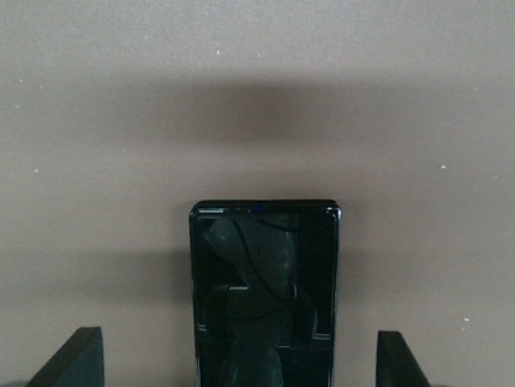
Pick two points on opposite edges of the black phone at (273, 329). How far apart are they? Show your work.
Physical span ≈ 6.9 cm
Endpoints: (195, 329), (334, 329)
Apparent span = 334 − 195 = 139 px
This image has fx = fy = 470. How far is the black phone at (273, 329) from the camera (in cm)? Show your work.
Distance = focal length × physical span / apparent span = 470 × 6.9 / 139 = 23.3 cm
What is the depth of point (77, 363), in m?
0.130
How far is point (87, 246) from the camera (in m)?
0.228
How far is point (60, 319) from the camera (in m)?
0.239
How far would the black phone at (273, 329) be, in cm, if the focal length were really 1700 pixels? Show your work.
Distance = focal length × physical span / apparent span = 1700 × 6.9 / 139 = 84.4 cm
